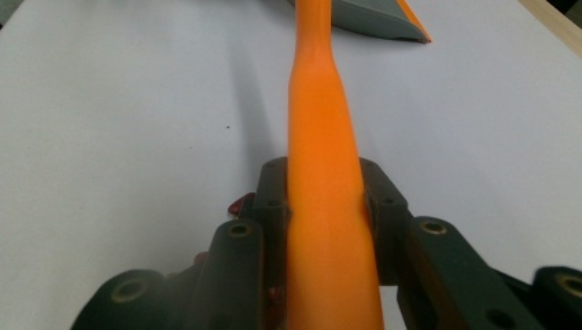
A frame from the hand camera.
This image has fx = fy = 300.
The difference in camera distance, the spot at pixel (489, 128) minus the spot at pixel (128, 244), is 76 millimetres.
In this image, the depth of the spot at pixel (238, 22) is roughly 257 millimetres.
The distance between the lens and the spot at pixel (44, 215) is 141 millimetres.
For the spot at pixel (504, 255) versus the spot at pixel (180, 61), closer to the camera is the spot at pixel (504, 255).
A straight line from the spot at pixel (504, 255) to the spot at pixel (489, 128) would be 98 millimetres long.
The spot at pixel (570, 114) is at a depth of 233 millimetres.
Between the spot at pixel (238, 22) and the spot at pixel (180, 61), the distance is 70 millimetres.
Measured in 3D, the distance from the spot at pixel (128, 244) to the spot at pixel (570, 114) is 320 millimetres.
